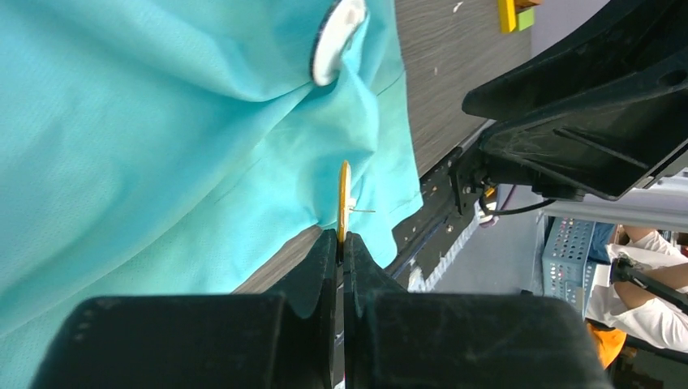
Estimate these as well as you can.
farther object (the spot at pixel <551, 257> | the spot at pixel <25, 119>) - The spot at pixel <551, 257>
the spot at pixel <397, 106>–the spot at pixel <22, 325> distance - 29 cm
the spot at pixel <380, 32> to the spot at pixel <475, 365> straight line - 21 cm
